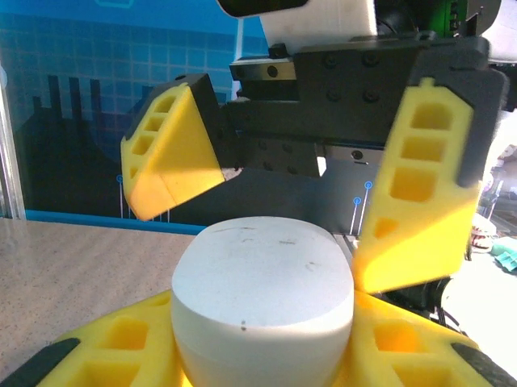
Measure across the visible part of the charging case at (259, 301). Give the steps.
True size ≈ 3.6 cm
Endpoints: (172, 301), (353, 301)
Size in pixels = 353 − 172 = 181 px
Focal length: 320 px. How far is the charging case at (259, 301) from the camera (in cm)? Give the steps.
Depth = focal length × true size ÷ size in pixels = 320 × 3.6 ÷ 181 = 6.4 cm
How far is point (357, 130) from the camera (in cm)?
14.5
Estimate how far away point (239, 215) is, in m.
0.73
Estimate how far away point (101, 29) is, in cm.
60.9
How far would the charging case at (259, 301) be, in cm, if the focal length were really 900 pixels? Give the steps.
Depth = focal length × true size ÷ size in pixels = 900 × 3.6 ÷ 181 = 17.9 cm
